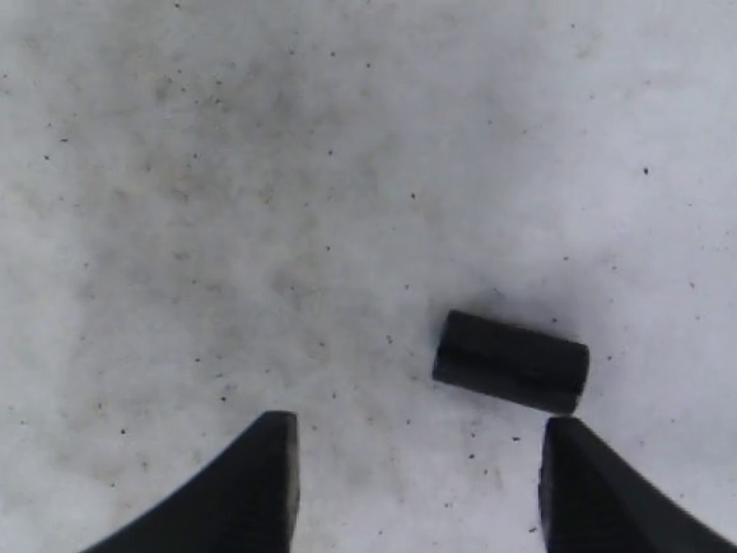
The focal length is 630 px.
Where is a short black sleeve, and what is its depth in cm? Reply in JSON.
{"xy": [509, 361], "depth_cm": 14.6}
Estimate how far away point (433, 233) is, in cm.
15.9
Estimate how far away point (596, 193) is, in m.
0.154
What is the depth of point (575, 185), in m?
0.154
